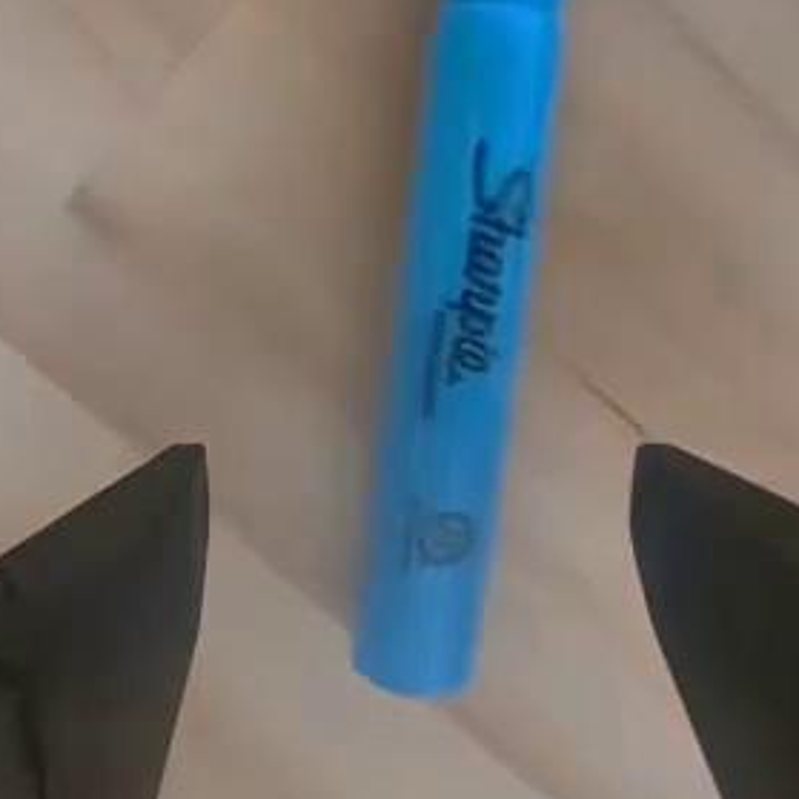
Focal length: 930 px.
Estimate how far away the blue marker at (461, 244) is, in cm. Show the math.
Actual size ≈ 1.6 cm
Endpoints: (410, 237), (535, 255)
Size in pixels = sqrt((535 - 410)^2 + (255 - 237)^2) = 126 px
Depth = focal length * actual size / size in pixels = 930 * 1.6 / 126 = 11.8 cm
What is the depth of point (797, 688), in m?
0.075
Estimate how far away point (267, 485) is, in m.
0.146
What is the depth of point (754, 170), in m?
0.131
